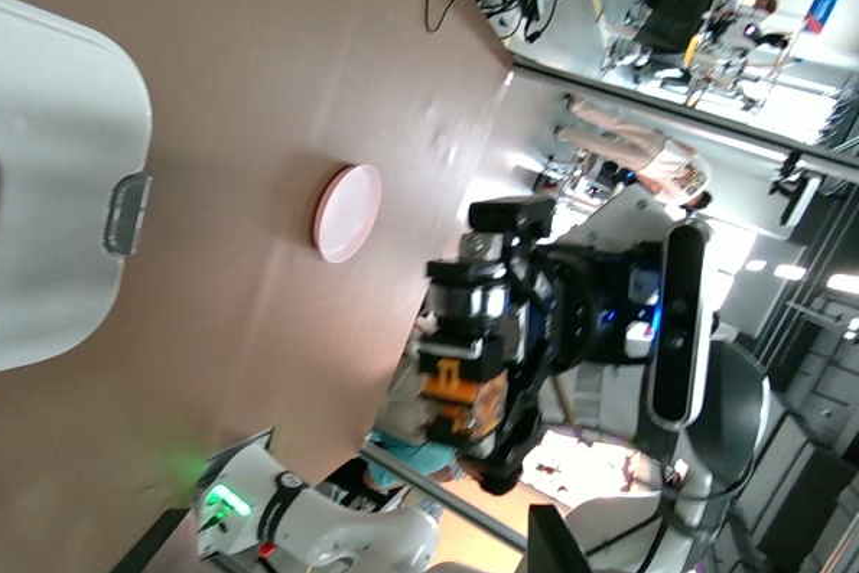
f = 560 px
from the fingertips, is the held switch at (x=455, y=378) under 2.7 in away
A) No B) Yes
A)
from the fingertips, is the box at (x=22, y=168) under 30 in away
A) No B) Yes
B)
